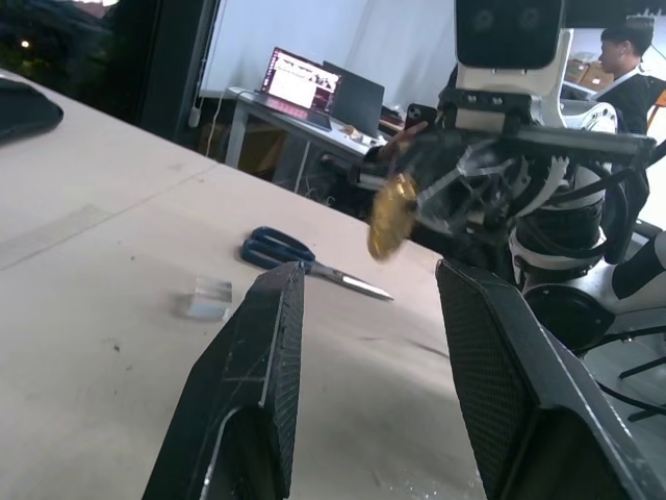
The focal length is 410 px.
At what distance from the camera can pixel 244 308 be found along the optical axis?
7.5 centimetres

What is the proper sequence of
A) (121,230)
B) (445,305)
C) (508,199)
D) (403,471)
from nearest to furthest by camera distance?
1. (445,305)
2. (508,199)
3. (403,471)
4. (121,230)

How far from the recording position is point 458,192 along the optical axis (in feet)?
0.450

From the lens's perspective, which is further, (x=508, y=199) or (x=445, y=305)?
(x=508, y=199)

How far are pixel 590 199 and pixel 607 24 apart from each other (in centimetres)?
13.8

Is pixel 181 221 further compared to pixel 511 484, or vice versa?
pixel 181 221

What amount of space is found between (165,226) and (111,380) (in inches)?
8.40

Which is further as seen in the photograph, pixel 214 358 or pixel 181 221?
pixel 181 221

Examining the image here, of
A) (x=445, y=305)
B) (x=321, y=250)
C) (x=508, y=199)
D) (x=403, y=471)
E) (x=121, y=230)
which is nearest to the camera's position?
(x=445, y=305)

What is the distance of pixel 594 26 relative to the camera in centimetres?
15.8

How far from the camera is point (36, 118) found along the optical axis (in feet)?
1.578

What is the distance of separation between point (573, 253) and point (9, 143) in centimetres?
56.8

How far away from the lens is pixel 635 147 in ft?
0.460

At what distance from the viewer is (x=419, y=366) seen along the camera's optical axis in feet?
1.222

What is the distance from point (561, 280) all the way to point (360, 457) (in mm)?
207

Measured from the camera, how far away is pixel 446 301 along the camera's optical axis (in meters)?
0.113

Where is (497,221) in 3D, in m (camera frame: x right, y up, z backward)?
(0.070, 0.013, -0.175)

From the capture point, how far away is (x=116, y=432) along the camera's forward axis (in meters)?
0.213

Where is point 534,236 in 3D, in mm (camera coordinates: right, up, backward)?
(150, 11, -305)

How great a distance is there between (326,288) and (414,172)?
32.5 cm

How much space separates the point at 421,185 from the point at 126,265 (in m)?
0.301

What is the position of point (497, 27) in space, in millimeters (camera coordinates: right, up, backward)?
(65, 89, -160)

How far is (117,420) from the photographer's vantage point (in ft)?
0.717
